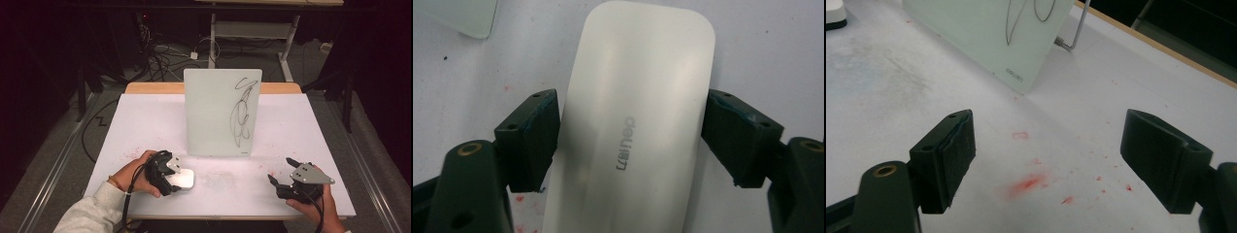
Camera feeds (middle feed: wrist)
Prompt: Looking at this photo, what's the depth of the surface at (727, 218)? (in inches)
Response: 4.6 inches

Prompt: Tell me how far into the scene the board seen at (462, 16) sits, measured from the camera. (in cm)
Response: 11.5 centimeters

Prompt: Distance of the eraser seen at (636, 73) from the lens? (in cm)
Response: 8.9 centimeters

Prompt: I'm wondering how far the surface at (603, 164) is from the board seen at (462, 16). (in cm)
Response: 11.3 centimeters

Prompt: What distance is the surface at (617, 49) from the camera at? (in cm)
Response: 9.0 centimeters

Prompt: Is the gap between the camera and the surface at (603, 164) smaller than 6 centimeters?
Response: No

